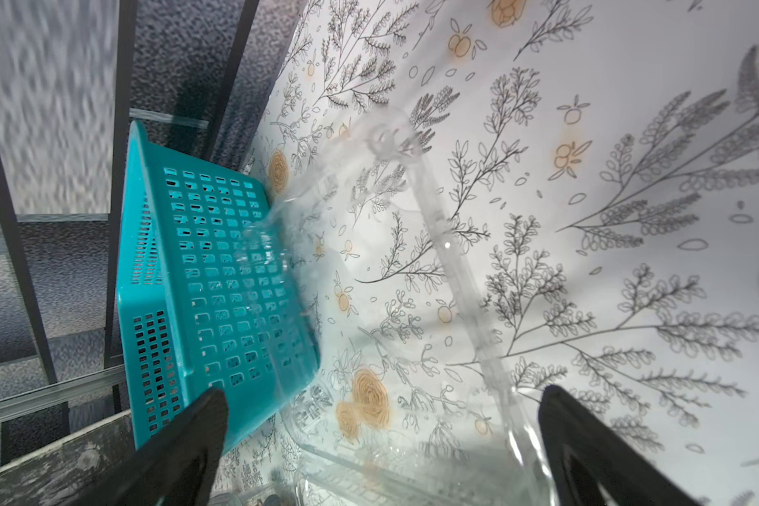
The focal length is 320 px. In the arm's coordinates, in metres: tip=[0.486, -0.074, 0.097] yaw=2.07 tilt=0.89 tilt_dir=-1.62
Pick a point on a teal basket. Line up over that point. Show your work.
Teal basket: at (208, 310)
Spot straight below the gripper: (508, 331)
Gap right in the picture ≈ -0.166 m
Gap up in the picture ≈ -0.011 m, ignoring height (the point only appears above the landing spot because of the viewpoint)
Picture right, in the arm's axes = (cos(yaw), sin(yaw)) = (cos(2.07), sin(2.07)) = (-0.479, 0.878)
Picture up, in the arm's axes = (-sin(yaw), cos(yaw)) = (-0.878, -0.479)
Move = gap right × picture right + gap up × picture up = -0.166 × (-0.479, 0.878) + (-0.011) × (-0.878, -0.479) = (0.089, -0.140) m
New position = tip + move = (0.486, -0.074) + (0.089, -0.140) = (0.575, -0.214) m
Distance to move = √(0.089² + (-0.140)²) = 0.166 m
Lined up already (within 0.02 m)? 0.166 ≥ 0.02, so no
